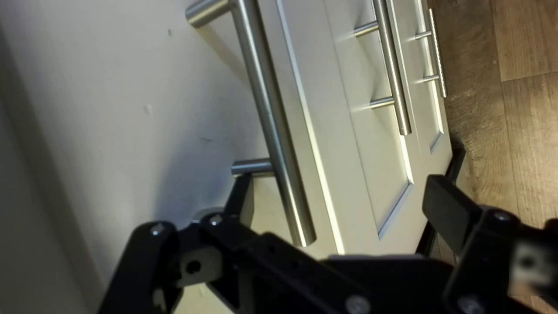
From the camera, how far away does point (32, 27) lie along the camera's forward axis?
0.341 feet

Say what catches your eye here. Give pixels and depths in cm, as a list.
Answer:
- top drawer (144, 100): 13.2 cm

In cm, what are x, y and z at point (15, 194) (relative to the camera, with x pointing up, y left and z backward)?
(-1.1, 8.0, -9.7)

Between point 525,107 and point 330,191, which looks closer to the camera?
point 330,191

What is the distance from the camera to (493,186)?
85.5cm

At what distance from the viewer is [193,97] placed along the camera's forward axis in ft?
0.50

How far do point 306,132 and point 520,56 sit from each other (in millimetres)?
774

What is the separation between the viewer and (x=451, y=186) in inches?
5.61

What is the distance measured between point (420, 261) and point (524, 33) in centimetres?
87.9

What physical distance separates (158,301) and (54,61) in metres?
0.09

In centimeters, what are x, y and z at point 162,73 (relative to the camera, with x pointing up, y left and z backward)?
(3.6, 5.1, -13.9)

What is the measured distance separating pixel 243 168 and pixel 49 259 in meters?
0.09

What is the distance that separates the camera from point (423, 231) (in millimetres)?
473

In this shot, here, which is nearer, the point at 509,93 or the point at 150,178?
the point at 150,178

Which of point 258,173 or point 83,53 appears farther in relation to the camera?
point 258,173

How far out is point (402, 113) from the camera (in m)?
0.36

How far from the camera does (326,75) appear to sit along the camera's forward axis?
0.909 feet

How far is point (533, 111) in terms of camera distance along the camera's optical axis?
0.77m
